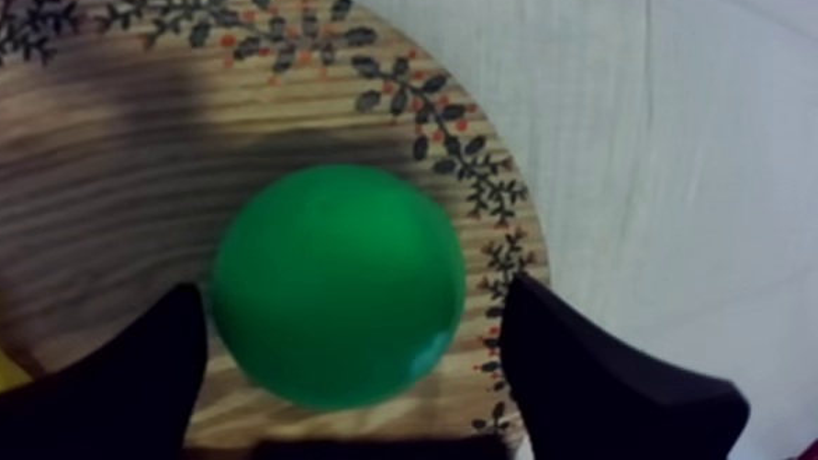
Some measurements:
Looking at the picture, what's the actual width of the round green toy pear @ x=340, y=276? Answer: about 2.6 in
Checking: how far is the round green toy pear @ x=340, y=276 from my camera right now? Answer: about 5.1 in
